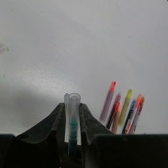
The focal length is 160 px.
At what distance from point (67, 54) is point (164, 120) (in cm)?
44.3

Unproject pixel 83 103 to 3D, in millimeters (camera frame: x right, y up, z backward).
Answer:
(-1, -43, -343)

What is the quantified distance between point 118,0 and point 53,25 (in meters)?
0.19

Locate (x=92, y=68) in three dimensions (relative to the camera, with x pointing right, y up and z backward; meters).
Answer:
(0.019, 0.034, -0.351)

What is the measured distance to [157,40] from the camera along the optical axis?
496mm

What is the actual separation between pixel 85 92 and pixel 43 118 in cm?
10.7

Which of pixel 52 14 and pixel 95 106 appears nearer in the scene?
pixel 52 14

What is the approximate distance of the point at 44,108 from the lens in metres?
0.29

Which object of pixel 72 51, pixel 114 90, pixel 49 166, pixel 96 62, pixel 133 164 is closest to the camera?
pixel 133 164

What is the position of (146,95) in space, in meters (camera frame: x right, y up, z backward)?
(0.190, -0.034, -0.480)

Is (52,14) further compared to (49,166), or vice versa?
(52,14)

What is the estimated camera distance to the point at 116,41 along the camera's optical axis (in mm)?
389

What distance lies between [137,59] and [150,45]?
2.98 inches

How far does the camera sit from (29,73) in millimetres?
269

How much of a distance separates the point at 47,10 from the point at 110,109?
26.3 cm

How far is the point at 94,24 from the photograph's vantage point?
34.5 cm

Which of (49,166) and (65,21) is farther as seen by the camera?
(65,21)

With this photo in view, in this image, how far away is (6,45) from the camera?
24.5 cm

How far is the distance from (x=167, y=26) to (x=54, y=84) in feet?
1.46

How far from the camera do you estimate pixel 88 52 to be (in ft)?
1.12

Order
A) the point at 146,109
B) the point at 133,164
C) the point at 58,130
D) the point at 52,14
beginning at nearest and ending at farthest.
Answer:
the point at 133,164, the point at 58,130, the point at 52,14, the point at 146,109

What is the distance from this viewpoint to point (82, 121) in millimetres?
99

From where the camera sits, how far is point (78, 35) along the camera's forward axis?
0.32m
